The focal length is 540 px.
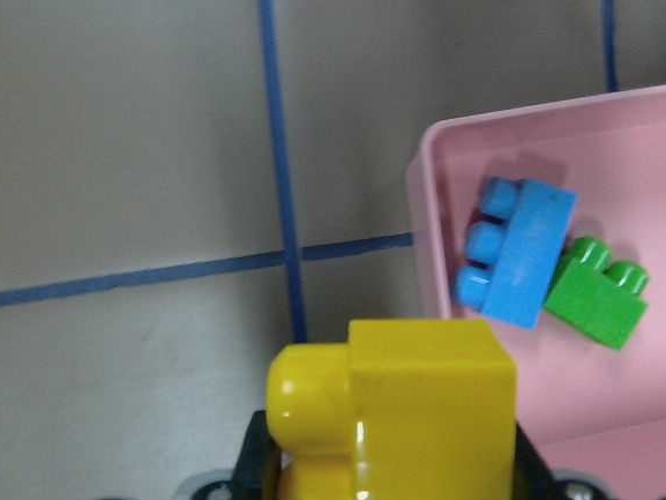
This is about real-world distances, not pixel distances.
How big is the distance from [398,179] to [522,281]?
0.361 ft

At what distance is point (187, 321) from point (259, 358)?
2.24 inches

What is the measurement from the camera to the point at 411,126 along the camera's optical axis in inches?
15.03

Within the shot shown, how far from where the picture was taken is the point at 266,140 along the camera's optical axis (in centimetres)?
37.8

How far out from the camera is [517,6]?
1.250ft

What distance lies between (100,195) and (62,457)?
0.610 feet

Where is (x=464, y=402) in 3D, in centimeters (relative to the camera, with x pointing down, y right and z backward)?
(3.4, 3.0, -12.1)

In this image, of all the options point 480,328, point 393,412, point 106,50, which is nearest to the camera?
point 393,412

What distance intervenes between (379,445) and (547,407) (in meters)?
0.316

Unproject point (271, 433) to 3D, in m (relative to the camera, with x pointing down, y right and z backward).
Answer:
(0.047, -0.015, -0.137)

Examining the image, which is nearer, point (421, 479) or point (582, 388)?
point (421, 479)

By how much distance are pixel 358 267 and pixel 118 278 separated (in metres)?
0.168

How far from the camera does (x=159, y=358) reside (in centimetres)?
38.2

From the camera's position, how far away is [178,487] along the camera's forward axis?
0.386 meters

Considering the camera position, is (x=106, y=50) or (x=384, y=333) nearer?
(x=384, y=333)

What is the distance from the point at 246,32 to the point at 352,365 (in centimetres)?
31.6

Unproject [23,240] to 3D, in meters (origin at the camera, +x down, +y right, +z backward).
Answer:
(-0.006, -0.214, -0.375)

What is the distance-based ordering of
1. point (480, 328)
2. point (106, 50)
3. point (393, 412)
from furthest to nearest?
point (106, 50) → point (480, 328) → point (393, 412)

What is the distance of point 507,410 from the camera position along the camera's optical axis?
4.78 inches

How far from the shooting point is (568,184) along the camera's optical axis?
386 mm

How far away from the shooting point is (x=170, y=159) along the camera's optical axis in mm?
376

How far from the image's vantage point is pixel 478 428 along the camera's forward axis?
0.398ft
